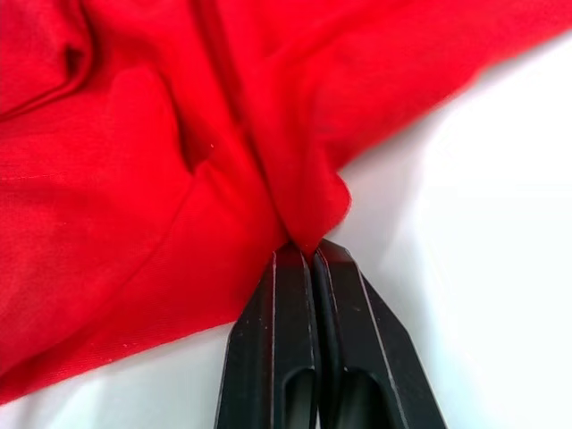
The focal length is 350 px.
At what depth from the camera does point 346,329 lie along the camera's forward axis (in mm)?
61

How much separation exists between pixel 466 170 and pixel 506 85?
0.077ft

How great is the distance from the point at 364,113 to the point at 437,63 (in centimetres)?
2.1

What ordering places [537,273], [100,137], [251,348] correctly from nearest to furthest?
1. [251,348]
2. [537,273]
3. [100,137]

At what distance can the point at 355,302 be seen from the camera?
66 millimetres

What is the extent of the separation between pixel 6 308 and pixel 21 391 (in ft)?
0.08

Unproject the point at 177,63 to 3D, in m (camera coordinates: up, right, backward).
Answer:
(0.044, -0.033, -0.104)

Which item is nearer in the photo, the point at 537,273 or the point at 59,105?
the point at 537,273

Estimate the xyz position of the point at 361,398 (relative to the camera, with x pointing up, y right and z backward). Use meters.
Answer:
(-0.031, 0.012, -0.058)

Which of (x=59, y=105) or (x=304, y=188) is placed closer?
(x=304, y=188)

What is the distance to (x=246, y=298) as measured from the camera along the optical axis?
0.301ft

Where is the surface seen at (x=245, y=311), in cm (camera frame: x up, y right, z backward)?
(-1.9, -0.8, -6.7)

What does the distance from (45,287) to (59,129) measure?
0.05m

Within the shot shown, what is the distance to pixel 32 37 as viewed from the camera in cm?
11.8

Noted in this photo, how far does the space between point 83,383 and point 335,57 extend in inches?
4.44

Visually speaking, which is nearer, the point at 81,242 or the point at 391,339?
the point at 391,339

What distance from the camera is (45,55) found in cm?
11.6

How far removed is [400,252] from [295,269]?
0.106 feet

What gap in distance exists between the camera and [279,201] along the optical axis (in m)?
0.09

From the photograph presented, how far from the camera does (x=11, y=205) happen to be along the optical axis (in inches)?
4.04

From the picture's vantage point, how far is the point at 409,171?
92mm

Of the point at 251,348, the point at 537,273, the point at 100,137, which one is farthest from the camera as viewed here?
the point at 100,137

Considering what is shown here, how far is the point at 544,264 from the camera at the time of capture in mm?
81
